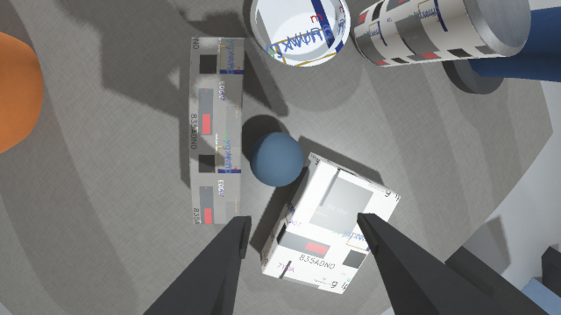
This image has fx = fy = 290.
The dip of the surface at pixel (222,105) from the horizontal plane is 0°.
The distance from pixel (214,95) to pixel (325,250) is 0.146m.
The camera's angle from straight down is 15°.
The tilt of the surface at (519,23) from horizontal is 0°.
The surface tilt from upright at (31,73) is 8°.
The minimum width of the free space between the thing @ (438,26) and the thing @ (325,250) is 0.088m.
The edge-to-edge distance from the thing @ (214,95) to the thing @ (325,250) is 0.036m.
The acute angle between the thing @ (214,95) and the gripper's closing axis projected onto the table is 86°.
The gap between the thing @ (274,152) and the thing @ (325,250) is 0.007m.
